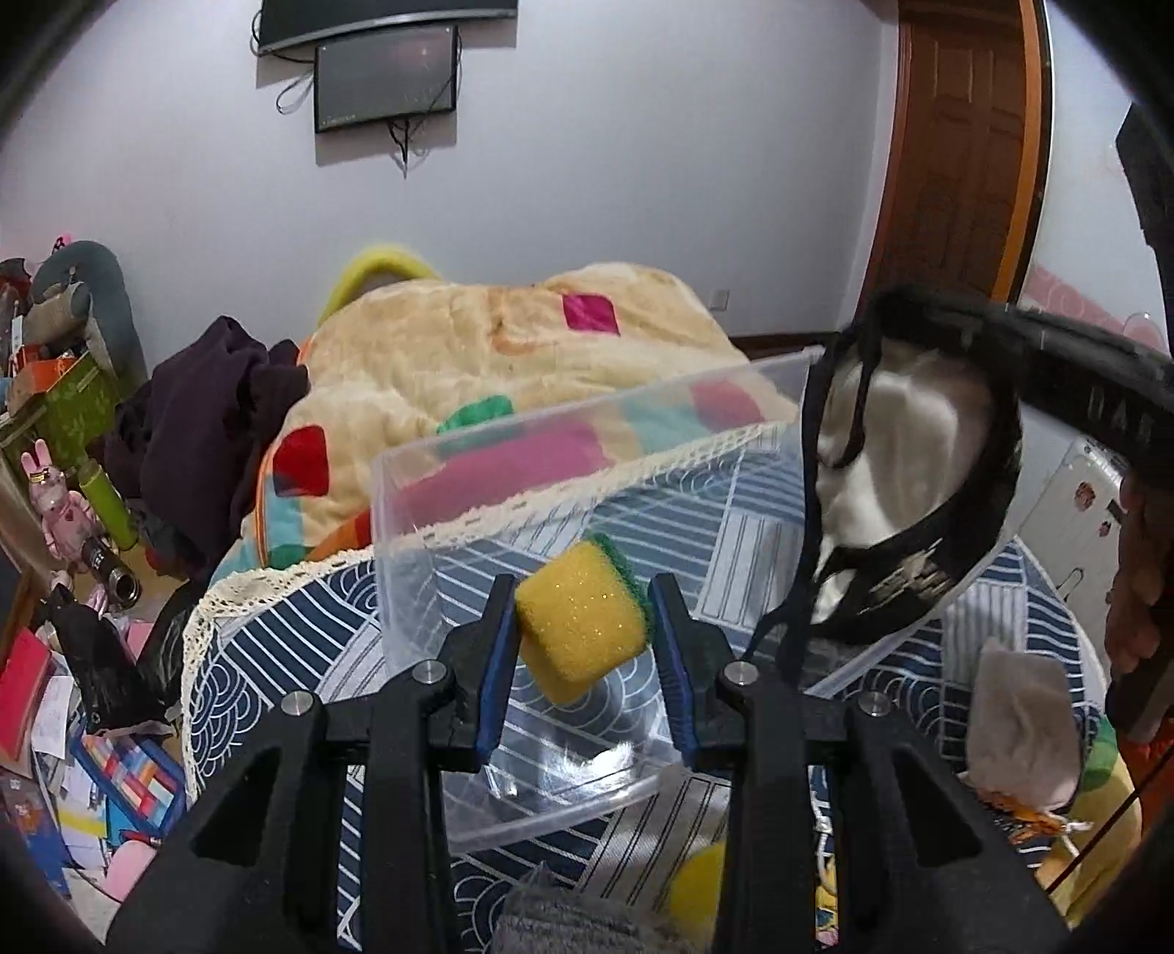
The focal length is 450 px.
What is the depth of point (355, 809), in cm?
12.3
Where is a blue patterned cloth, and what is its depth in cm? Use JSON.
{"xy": [723, 525], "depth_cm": 24.2}
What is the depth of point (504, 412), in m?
0.484
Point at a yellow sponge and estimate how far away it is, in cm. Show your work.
Pixel: (580, 610)
Endpoints: (542, 568), (613, 668)
Apparent size = √((613 − 542)² + (668 − 568)²) = 123 px
Real size ≈ 3.0 cm
Depth = focal length × real size ÷ apparent size = 450 × 3.0 ÷ 123 = 11.0 cm
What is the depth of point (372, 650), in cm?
19.1
